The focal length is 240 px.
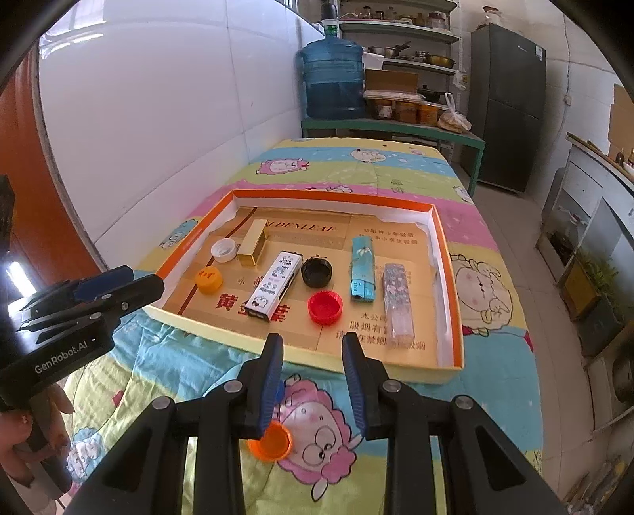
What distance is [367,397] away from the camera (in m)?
0.07

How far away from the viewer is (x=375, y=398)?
0.235 ft

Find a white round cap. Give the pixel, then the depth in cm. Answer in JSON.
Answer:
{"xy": [224, 250], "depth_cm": 27.0}

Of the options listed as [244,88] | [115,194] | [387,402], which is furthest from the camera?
[244,88]

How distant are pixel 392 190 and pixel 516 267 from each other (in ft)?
3.49

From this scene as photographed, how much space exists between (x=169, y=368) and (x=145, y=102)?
36.5 centimetres

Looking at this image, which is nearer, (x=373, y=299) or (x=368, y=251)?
(x=373, y=299)

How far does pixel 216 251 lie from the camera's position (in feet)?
0.88

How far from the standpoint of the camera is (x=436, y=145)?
1.43 metres

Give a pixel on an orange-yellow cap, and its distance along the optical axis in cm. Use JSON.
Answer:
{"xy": [209, 279], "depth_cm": 24.1}

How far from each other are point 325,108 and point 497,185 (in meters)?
1.69

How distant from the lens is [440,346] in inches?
7.28

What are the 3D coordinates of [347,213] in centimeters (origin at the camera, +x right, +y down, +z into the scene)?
(4.6, -9.1, 33.3)

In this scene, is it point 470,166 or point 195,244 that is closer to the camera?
point 195,244

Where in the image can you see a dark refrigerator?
(507, 103)

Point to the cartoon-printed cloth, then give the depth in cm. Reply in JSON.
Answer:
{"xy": [495, 317], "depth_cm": 19.9}

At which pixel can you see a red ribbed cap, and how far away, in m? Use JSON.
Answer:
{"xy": [325, 307], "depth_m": 0.220}

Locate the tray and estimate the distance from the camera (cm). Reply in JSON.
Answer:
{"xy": [448, 277], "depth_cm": 20.7}

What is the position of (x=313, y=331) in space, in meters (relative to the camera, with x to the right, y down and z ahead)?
(-0.001, 0.047, 0.208)

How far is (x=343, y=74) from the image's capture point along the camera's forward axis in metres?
0.75

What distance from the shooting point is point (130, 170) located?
0.805 ft

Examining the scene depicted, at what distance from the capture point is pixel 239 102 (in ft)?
1.50

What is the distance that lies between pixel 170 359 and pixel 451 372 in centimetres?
23.9
